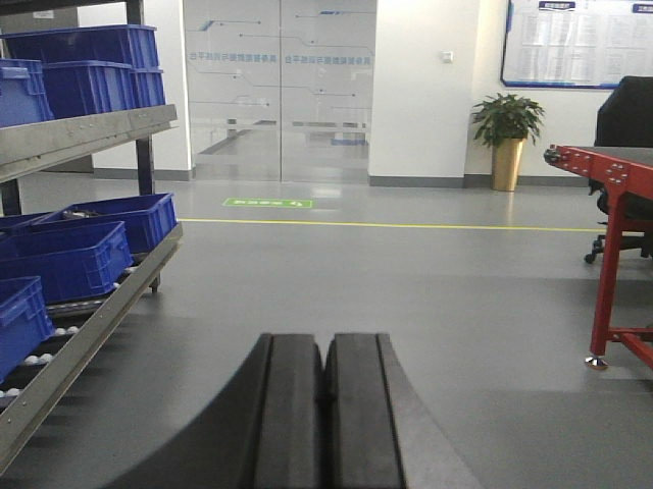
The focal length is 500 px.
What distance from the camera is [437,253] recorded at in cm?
305.8

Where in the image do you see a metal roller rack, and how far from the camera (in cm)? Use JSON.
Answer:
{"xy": [92, 307], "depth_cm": 150.9}

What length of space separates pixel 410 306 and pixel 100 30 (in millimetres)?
1692

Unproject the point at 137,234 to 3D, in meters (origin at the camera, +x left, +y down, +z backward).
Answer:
(0.698, 0.046, -1.948)

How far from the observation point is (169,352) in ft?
6.16

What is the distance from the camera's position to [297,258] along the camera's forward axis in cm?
291.9

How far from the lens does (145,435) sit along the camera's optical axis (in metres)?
1.45

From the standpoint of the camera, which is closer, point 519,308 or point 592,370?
point 592,370

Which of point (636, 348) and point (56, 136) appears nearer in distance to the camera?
point (56, 136)

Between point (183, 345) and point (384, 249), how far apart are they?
5.012 feet

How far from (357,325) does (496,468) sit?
2.788ft

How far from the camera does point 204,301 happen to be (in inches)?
91.53

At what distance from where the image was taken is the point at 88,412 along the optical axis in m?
1.54

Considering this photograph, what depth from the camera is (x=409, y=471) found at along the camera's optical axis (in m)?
0.07

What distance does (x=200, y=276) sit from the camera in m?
2.60

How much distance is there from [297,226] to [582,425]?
2287 mm

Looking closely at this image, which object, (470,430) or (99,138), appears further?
(470,430)

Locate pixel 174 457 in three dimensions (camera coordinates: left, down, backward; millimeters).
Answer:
(22, 36, -76)
